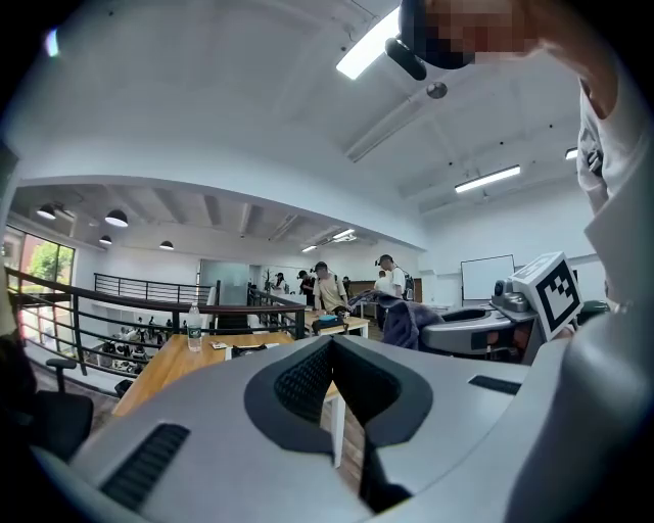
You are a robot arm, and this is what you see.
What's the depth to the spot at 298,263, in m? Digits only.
6.263
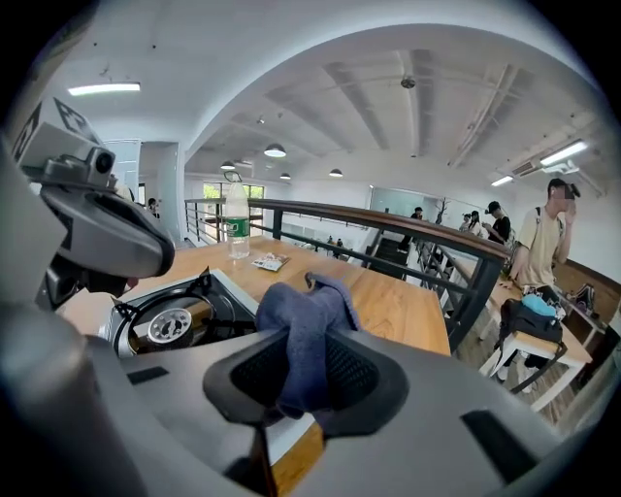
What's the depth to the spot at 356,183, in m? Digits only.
5.378
